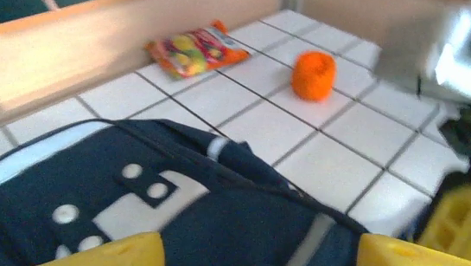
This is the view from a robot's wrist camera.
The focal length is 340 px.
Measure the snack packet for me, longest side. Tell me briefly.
About 13.2cm, I think.
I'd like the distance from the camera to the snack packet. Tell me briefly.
Roughly 55.0cm from the viewpoint.
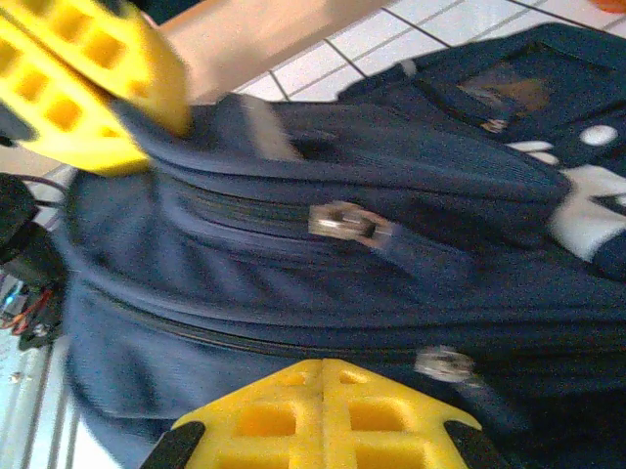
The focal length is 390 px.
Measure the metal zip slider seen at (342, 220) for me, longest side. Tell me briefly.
About 2.2cm, I think.
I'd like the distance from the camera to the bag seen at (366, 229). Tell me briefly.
Roughly 10.1cm from the viewpoint.
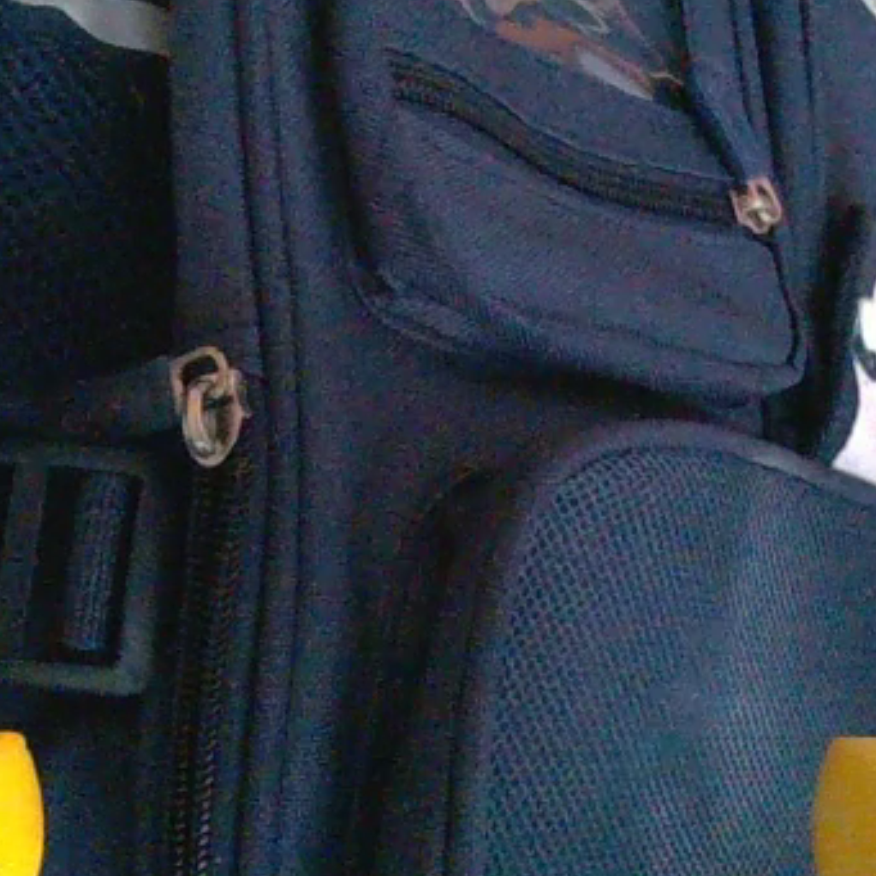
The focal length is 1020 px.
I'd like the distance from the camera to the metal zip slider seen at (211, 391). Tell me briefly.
Roughly 13.7cm from the viewpoint.
